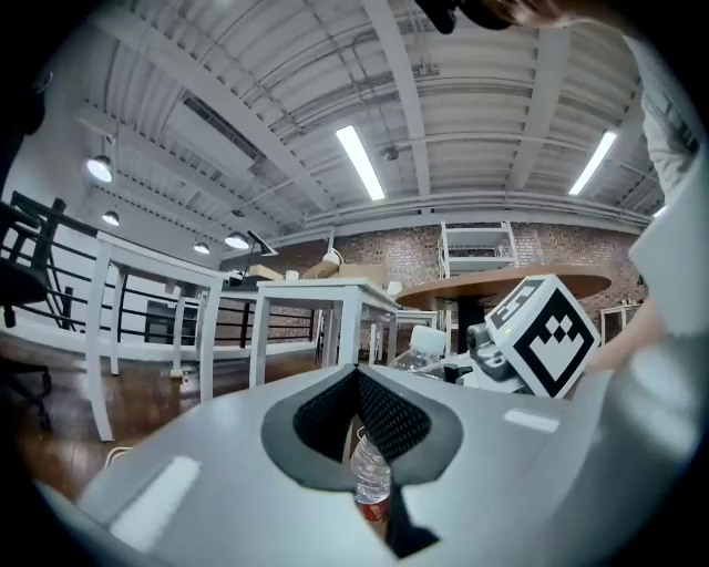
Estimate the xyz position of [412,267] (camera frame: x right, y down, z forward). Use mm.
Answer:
(1054, -263, 2856)

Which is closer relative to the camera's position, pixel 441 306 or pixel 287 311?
pixel 441 306

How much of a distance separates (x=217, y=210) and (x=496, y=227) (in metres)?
6.52

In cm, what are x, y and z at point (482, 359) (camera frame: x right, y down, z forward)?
(10.3, 6.2, 10.7)

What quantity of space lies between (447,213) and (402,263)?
1.29 meters

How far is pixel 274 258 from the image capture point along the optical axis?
437.6 cm

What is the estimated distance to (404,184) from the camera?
2.72 meters

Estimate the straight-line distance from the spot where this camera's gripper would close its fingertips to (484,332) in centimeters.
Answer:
11.0

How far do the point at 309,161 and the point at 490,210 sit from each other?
332.7cm

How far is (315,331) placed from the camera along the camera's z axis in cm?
327.0

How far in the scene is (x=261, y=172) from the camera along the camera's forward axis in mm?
2521

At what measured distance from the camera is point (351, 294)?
565 mm

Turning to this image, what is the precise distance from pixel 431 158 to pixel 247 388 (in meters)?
3.54

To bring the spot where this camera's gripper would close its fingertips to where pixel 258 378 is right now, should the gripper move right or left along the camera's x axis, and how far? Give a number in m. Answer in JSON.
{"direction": "left", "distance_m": 0.476}

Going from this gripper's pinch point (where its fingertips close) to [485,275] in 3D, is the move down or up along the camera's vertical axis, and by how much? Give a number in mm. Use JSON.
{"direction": "up", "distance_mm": 70}

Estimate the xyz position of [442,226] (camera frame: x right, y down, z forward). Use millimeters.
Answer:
(1241, -776, 2097)

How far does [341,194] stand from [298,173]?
101.4 cm

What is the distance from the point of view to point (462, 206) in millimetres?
2476

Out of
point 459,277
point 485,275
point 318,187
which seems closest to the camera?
point 485,275

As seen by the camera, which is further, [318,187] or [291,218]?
[291,218]

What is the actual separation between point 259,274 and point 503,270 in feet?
3.99

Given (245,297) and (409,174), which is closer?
(245,297)

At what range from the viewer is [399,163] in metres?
2.28

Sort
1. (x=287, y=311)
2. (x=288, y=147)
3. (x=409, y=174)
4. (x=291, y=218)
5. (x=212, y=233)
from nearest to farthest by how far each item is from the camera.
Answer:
(x=288, y=147), (x=409, y=174), (x=287, y=311), (x=291, y=218), (x=212, y=233)

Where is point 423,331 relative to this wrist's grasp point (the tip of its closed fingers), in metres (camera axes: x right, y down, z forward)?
(0.057, -0.008, 0.033)

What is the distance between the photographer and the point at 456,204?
2481mm

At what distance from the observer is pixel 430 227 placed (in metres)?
2.87
